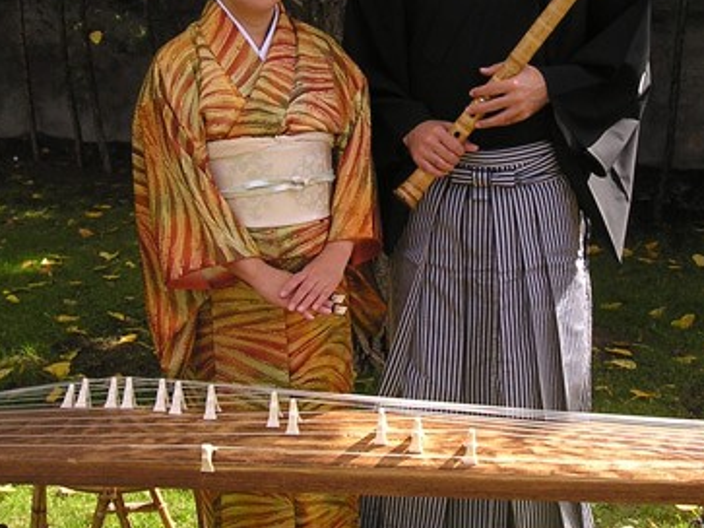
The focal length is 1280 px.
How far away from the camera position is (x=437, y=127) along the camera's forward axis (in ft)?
10.9

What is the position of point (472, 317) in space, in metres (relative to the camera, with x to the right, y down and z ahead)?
(0.33, 0.15, 3.55)

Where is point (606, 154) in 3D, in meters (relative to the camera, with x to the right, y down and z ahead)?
(0.69, -0.30, 3.43)

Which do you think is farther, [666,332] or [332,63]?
[666,332]

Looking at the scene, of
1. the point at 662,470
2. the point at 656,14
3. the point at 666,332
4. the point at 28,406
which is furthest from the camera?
the point at 656,14

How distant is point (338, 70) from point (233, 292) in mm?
653

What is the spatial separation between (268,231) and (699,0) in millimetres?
5342

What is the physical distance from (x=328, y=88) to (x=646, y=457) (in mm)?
1285

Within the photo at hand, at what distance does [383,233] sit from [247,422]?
2.66 ft

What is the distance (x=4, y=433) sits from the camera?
293 cm

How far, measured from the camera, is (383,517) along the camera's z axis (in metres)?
3.78

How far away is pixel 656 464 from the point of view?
2681 mm

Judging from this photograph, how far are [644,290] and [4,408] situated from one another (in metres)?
4.30

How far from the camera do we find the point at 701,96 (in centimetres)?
799

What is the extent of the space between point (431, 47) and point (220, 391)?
1.07 m

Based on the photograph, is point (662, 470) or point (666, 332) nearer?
point (662, 470)

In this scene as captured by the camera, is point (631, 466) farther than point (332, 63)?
No

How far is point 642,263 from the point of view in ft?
23.5

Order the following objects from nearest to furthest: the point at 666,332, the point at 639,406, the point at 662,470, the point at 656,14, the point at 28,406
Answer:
1. the point at 662,470
2. the point at 28,406
3. the point at 639,406
4. the point at 666,332
5. the point at 656,14

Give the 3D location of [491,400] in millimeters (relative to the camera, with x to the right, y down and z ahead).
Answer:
(388, 378, 3564)

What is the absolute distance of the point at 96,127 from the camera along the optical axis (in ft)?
31.9

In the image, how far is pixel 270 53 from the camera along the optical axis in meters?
3.32

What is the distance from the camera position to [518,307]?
11.5ft
